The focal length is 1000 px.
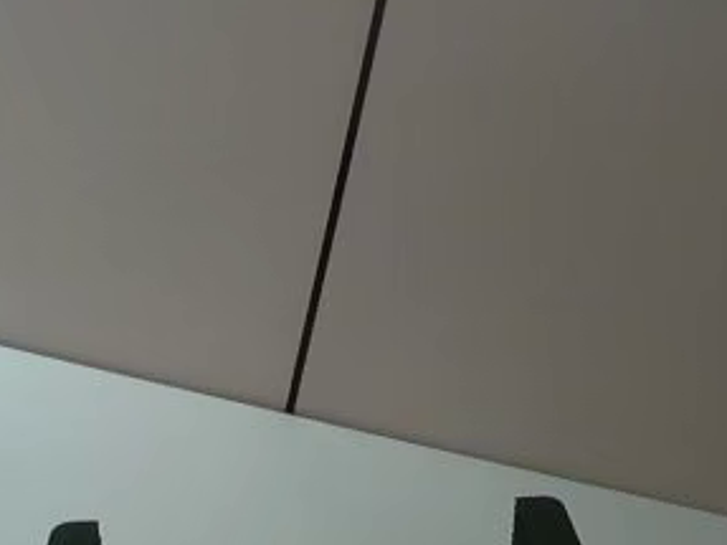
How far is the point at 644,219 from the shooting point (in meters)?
0.407

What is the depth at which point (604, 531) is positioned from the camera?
1.521 ft

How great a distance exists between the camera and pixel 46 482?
0.418 m

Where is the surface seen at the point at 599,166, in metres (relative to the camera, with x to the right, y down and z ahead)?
(0.092, -0.042, 0.399)

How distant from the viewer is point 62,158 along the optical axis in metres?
0.429

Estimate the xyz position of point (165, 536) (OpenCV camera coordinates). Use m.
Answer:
(-0.082, 0.109, 0.410)

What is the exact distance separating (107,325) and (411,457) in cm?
15.7

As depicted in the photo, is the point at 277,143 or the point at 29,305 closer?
the point at 277,143

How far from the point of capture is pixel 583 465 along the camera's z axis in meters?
0.474

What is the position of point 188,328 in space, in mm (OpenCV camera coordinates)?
(-82, 26, 465)

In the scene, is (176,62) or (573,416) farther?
(573,416)

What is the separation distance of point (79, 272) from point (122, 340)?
0.132ft

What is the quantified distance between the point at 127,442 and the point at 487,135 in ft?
0.688

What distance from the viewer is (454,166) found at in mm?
408

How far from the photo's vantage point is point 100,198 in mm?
437

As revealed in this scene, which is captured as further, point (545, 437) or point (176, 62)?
point (545, 437)

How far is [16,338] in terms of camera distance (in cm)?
47.9

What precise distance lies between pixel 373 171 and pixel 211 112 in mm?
72

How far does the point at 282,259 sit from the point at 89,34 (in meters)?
0.126

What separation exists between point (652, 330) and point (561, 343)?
0.125 feet

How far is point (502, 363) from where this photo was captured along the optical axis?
45.2 cm
